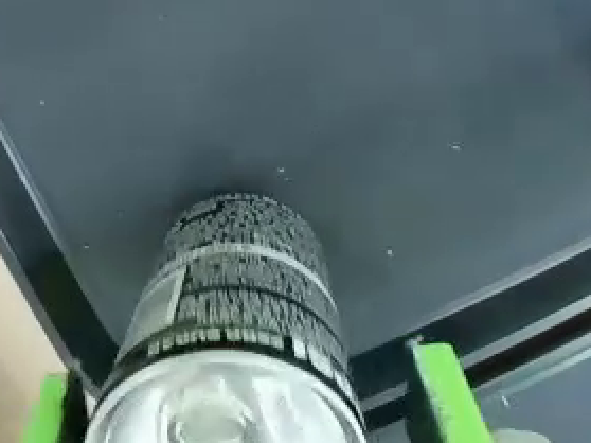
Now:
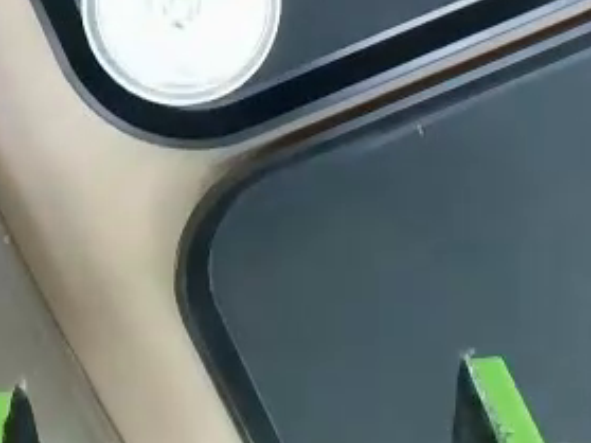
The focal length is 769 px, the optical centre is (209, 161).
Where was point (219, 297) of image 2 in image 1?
out of view
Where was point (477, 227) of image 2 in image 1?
out of view
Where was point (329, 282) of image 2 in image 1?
out of view
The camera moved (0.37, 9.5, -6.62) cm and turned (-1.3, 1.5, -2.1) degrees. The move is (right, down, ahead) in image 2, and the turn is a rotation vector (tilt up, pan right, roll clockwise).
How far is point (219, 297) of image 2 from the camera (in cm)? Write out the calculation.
Match in image 1: out of view, so can't triangulate
Depth ≈ 34.5 cm
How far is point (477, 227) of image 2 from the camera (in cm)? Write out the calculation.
Match in image 1: out of view, so can't triangulate
Depth ≈ 33.2 cm
